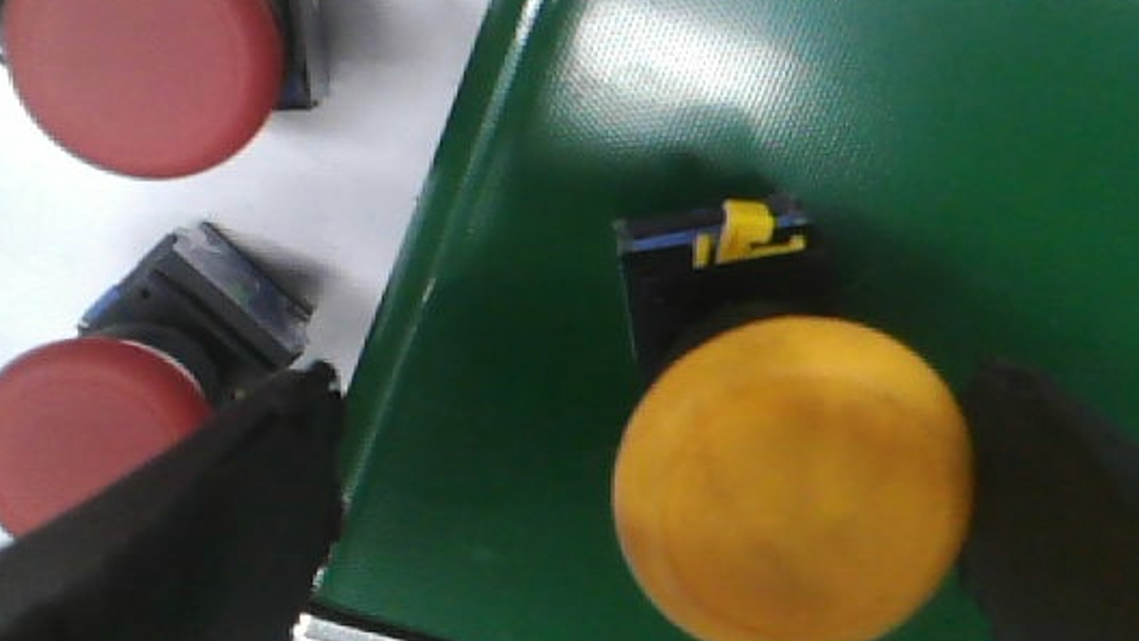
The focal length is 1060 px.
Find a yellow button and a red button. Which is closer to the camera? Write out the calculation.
Yellow button: at (792, 475), depth ≈ 11.8 cm
Red button: at (141, 37), depth ≈ 15.5 cm
Compare the depths: 11.8 < 15.5
Closer: yellow button
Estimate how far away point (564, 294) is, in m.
0.178
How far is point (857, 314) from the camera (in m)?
0.187
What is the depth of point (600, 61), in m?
0.171
